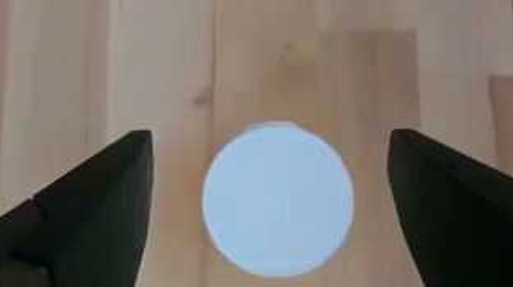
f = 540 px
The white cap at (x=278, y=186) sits 16.0 cm from the camera.
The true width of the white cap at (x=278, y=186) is 4.5 cm.
